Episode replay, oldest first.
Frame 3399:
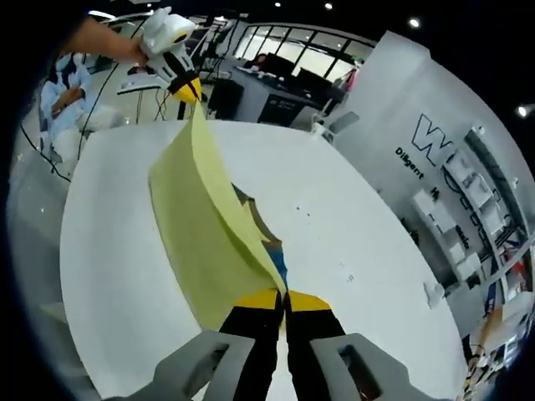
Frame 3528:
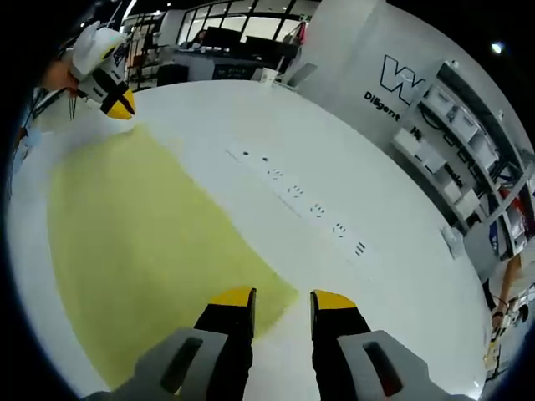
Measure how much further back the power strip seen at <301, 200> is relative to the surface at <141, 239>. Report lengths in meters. around 0.12 metres
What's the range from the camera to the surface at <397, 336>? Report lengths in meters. around 0.15 metres
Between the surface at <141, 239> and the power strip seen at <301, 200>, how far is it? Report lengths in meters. around 0.21 metres
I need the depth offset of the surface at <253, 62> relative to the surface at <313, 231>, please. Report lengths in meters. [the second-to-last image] around 1.84 metres
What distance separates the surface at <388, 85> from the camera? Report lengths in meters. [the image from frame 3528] around 1.47 metres
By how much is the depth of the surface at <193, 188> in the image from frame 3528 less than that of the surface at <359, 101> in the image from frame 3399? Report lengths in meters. 1.77 metres
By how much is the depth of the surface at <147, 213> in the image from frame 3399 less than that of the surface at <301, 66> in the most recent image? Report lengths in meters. 1.47 metres
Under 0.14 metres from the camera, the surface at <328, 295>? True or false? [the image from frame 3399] false
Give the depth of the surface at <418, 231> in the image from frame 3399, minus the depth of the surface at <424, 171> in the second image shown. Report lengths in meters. 0.54 metres
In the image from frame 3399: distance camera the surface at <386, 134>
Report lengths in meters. around 1.99 metres
